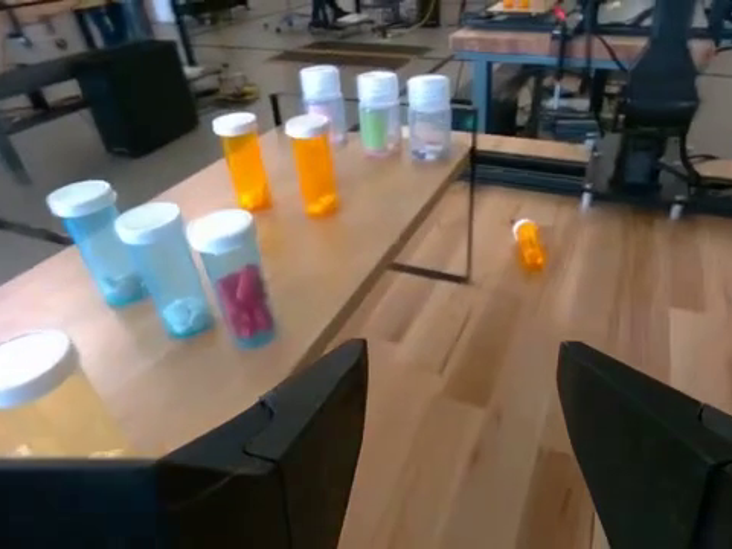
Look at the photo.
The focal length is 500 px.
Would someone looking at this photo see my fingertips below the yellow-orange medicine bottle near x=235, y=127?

yes

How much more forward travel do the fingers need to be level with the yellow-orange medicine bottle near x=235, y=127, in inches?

around 9.1 inches

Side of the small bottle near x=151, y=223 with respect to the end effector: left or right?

left

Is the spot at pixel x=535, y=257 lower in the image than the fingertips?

no

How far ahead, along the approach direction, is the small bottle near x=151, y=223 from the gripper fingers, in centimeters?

around 11.4 centimeters

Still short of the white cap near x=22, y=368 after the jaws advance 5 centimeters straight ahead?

no

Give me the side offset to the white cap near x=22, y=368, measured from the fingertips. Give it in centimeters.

left by 13.1 centimeters

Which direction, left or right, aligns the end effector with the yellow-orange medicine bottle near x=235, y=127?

left

